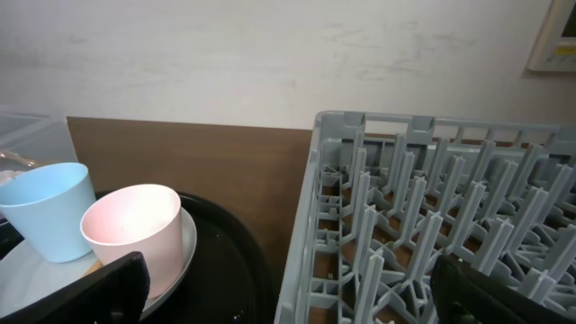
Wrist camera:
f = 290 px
Which way should the plate @ column 32, row 277 slide to get farther from the centre of the photo, right or left?
A. right B. left
Answer: B
Should a planner that only sees the right half of the picture be able to grasp the plate @ column 32, row 277?
A. yes B. no
Answer: B
Is the pink cup @ column 130, row 221 more or less of a hazard to an arm working on the right side of the view than to one on the left?
A. more B. less
Answer: B
